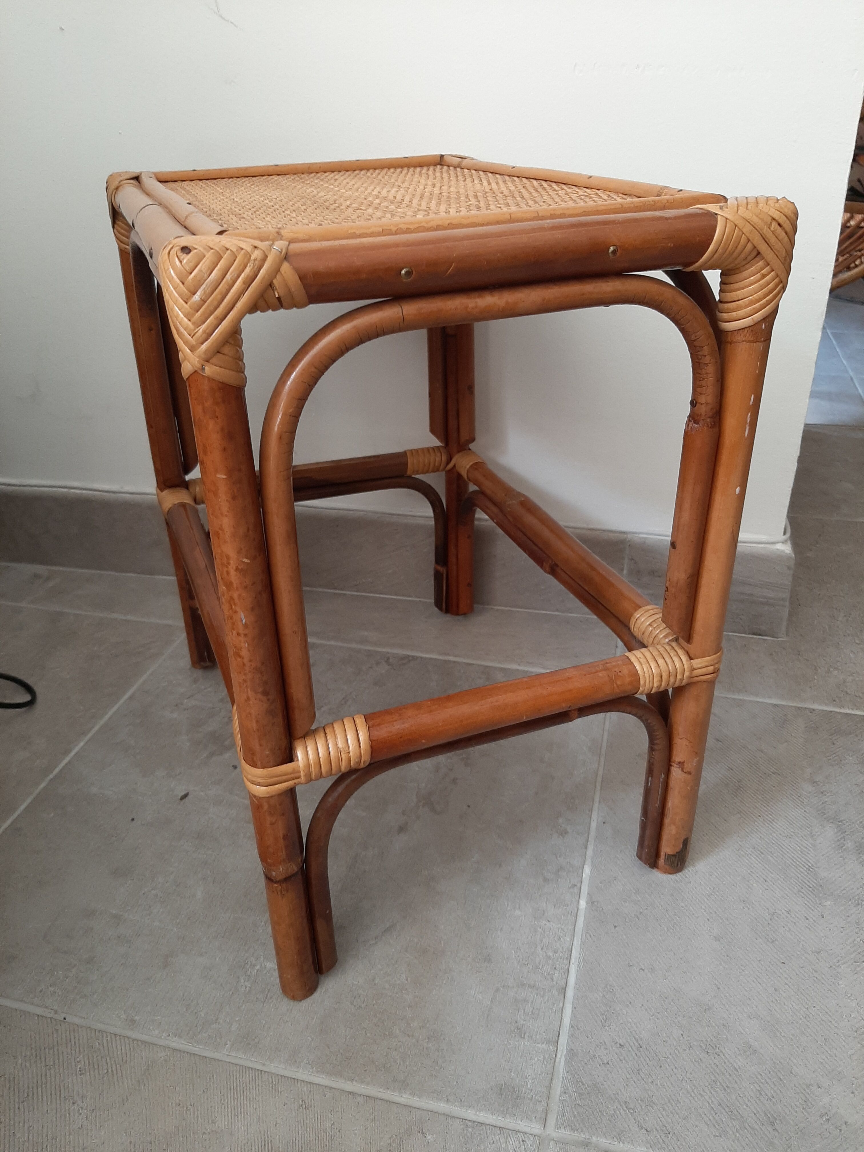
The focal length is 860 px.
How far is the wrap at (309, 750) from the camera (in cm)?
50.1
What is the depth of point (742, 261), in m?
0.430
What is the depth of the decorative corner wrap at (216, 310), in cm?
38.0
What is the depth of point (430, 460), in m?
0.893
